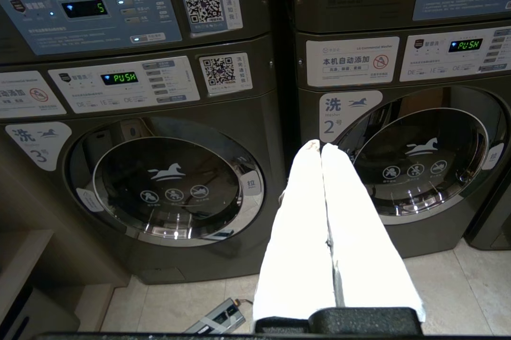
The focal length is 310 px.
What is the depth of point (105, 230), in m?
1.007
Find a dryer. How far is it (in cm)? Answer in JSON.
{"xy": [145, 128], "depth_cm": 74.6}
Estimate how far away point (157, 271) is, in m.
1.215
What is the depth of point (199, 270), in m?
1.226
